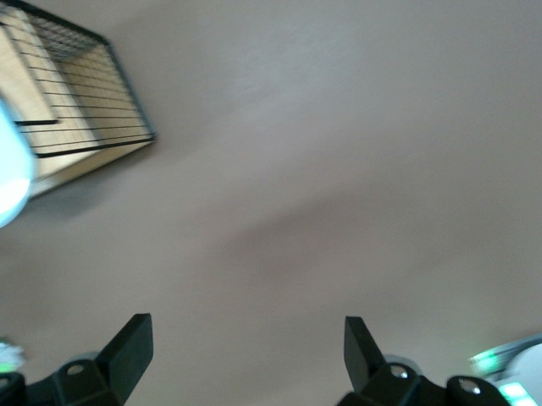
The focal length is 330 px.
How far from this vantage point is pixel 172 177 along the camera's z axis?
526 millimetres

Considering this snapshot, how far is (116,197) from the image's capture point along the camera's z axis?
542 millimetres

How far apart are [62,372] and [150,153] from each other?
0.456 metres

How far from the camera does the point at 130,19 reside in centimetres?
46.9

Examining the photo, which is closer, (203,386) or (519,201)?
(519,201)

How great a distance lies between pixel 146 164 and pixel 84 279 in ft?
0.821

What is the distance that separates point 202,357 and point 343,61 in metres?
0.566

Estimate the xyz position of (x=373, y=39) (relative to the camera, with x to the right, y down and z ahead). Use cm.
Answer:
(14.0, -23.2, 45.6)

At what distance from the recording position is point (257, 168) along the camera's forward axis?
1.688 feet

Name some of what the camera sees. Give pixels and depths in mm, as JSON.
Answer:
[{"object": "counter", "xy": [339, 168], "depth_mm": 507}, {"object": "plate", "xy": [9, 181], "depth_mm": 366}]

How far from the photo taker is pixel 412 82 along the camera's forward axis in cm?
46.8

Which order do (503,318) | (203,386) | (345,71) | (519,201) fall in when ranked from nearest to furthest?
(345,71) < (519,201) < (503,318) < (203,386)

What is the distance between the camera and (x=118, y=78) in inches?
18.59

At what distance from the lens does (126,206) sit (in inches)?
21.44

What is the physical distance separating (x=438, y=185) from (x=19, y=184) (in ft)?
1.830

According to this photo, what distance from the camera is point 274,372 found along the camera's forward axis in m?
0.614

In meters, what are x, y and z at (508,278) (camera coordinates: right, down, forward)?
(0.390, 0.124, 0.538)

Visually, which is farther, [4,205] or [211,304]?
[211,304]
